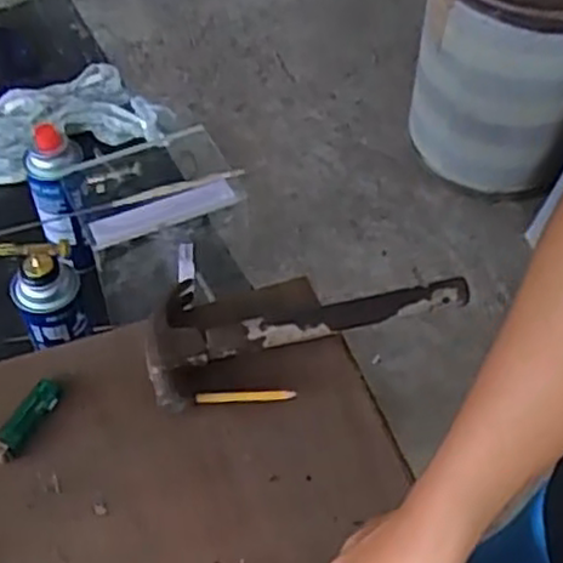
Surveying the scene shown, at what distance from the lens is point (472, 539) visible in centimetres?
45.7

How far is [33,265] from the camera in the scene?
0.793m

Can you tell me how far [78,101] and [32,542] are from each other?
28.07 inches

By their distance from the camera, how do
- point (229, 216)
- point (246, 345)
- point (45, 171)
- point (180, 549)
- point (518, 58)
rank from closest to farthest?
point (180, 549) → point (246, 345) → point (229, 216) → point (45, 171) → point (518, 58)

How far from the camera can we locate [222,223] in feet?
2.711

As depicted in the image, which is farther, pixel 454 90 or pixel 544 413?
pixel 454 90

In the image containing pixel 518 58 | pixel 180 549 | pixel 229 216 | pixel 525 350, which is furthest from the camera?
pixel 518 58

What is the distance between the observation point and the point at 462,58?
1674mm

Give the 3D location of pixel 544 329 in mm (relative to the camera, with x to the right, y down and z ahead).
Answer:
(132, 25, 422)

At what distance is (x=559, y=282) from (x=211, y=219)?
17.92 inches

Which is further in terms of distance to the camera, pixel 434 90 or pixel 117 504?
pixel 434 90

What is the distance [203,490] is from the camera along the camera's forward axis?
2.144ft

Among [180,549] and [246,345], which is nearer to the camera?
[180,549]

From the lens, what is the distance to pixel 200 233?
82.0cm

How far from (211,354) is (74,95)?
603 millimetres

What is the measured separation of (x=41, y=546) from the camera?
0.613 m

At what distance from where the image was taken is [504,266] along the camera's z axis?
177.5 cm

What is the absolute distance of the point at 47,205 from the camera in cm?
94.9

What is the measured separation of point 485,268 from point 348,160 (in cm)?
42.9

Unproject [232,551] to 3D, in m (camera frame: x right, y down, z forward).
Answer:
(-0.038, 0.209, 0.619)

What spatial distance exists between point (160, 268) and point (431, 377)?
1.002m

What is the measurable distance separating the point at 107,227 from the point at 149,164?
0.317m

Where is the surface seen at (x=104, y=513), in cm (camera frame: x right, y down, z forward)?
(-14.0, 18.4, 63.3)
